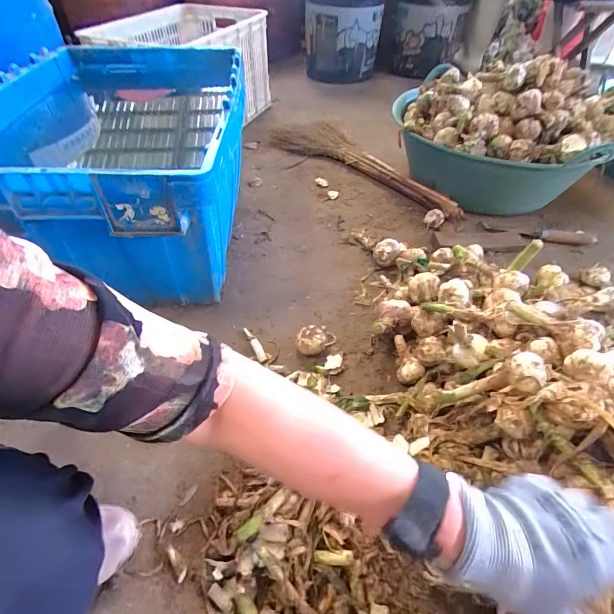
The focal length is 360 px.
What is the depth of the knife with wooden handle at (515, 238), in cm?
87.2
